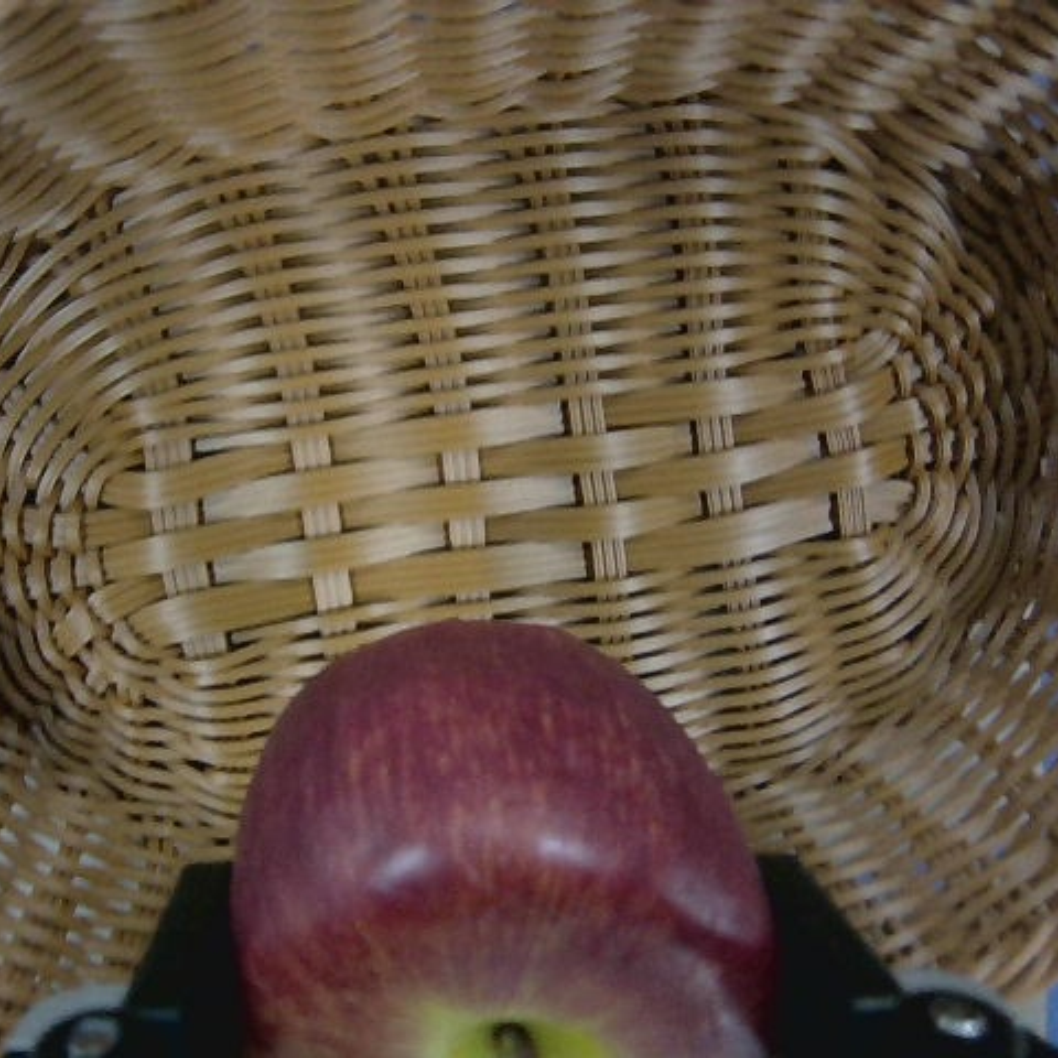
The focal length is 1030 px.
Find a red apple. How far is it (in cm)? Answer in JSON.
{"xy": [497, 860], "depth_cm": 11.2}
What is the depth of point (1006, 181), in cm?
23.7
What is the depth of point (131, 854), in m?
0.246
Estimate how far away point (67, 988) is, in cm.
22.0
